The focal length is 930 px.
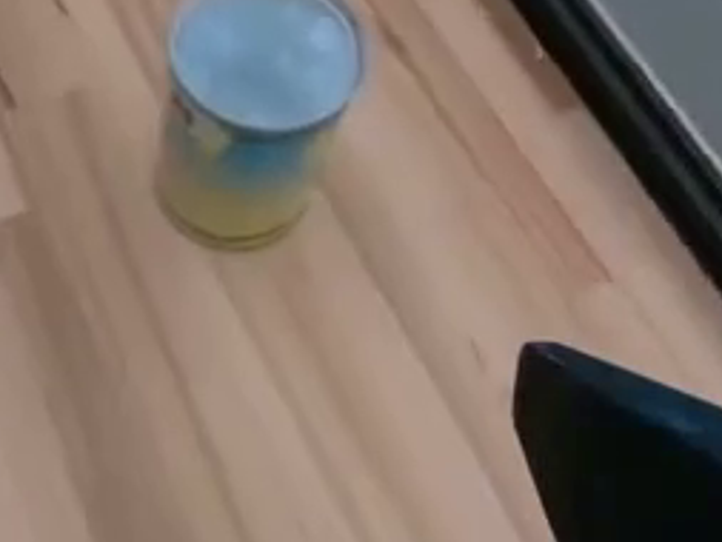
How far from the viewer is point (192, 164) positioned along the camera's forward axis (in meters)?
0.34

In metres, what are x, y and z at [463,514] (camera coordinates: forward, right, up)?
(0.369, 0.036, -0.091)

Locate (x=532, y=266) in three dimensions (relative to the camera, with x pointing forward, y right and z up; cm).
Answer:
(41.8, 6.9, 0.2)

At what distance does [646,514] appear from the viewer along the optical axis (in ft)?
0.31

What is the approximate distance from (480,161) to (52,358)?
20.8 cm

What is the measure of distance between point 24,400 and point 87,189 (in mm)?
95

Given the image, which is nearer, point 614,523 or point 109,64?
point 614,523

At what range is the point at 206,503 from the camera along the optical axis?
345mm

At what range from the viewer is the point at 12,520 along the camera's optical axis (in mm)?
324

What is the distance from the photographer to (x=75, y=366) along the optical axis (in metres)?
0.35

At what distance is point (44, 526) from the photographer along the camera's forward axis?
326 millimetres

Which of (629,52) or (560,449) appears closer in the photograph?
(560,449)

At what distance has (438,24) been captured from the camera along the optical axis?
45.9 cm

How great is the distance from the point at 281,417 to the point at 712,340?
185 millimetres

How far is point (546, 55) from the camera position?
465 mm

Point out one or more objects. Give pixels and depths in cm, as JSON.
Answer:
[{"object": "can", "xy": [261, 104], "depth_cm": 30.7}]

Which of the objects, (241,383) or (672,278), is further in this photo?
(672,278)

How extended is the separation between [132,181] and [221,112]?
102mm
